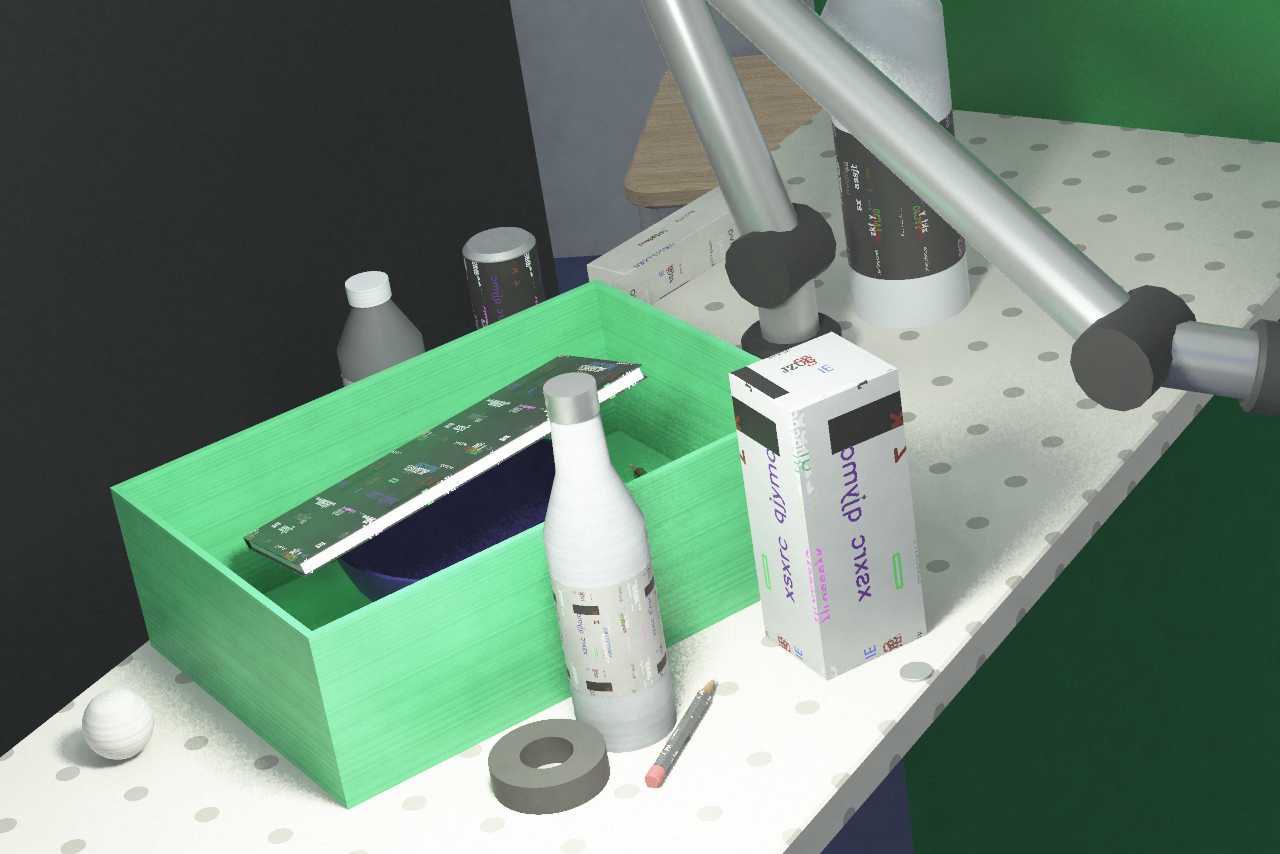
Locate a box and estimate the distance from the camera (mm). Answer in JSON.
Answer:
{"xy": [669, 250], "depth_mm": 2231}

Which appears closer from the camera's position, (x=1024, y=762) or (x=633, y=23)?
(x=1024, y=762)

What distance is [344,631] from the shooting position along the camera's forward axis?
1.64 metres

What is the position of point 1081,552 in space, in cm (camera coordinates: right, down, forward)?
(40.6, 11.6, 264.3)

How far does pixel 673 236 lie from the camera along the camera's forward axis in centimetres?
224.7

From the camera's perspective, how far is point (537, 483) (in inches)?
75.17

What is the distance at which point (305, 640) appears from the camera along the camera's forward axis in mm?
1635

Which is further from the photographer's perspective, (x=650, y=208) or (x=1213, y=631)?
(x=650, y=208)

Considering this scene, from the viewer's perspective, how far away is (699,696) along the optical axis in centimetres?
172.2

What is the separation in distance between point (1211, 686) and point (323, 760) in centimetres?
118.5

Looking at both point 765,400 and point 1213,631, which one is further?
point 1213,631

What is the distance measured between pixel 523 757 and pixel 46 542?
75.7 centimetres

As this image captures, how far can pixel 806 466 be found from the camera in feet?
5.47

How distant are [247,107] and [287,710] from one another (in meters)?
0.86

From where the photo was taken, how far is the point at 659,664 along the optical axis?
1686 millimetres

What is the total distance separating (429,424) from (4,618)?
518 millimetres

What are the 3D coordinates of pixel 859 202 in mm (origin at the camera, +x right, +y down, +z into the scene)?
(160, -164, 2099)

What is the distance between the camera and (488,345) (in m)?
1.96
